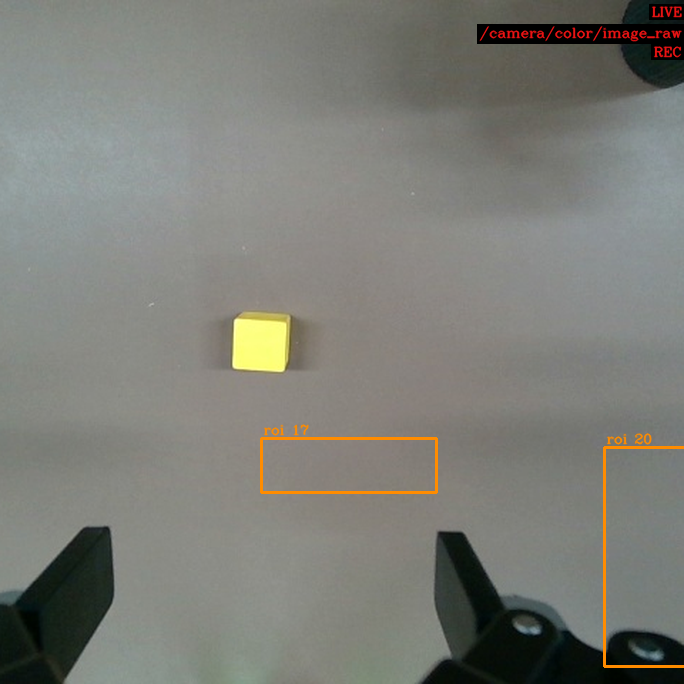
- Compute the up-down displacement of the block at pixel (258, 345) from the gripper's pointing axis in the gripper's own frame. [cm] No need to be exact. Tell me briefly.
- Shift 2 cm up to line up.
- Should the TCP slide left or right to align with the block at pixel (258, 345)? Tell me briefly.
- The answer is left.
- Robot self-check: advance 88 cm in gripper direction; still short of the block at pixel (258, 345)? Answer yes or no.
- No.
